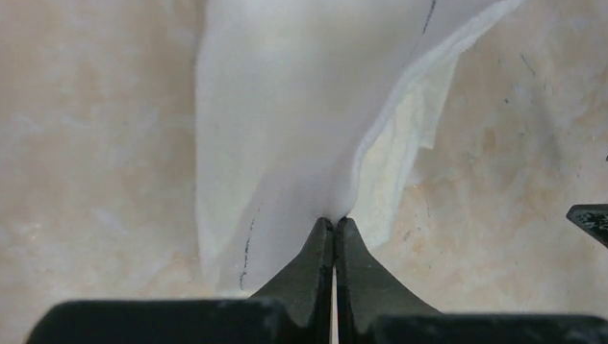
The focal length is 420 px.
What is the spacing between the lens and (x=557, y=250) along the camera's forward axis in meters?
0.381

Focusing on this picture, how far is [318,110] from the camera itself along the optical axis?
32.0 cm

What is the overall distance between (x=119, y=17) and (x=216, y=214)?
150 mm

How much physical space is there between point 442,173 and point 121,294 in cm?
26.5

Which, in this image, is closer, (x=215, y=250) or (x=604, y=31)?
(x=215, y=250)

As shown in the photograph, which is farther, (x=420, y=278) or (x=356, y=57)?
(x=420, y=278)

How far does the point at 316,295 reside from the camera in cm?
8.2

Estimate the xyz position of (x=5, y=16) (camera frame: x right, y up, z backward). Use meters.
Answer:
(-0.188, 0.098, -0.276)

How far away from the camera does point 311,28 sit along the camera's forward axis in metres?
0.315

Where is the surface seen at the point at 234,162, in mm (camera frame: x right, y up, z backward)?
(-51, 7, -312)

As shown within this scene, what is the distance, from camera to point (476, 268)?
0.363 meters

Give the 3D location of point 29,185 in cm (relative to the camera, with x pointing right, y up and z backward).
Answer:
(-18.0, -0.9, -28.6)

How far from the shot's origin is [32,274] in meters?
0.290

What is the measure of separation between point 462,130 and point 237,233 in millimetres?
205

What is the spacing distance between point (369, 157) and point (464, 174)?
0.298ft

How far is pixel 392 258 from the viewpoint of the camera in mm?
345

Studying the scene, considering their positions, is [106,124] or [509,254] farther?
[509,254]

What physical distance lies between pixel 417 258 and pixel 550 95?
19.5 centimetres

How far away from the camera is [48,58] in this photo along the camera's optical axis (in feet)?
0.926

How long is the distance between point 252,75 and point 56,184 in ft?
0.498

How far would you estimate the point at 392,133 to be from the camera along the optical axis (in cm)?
33.0
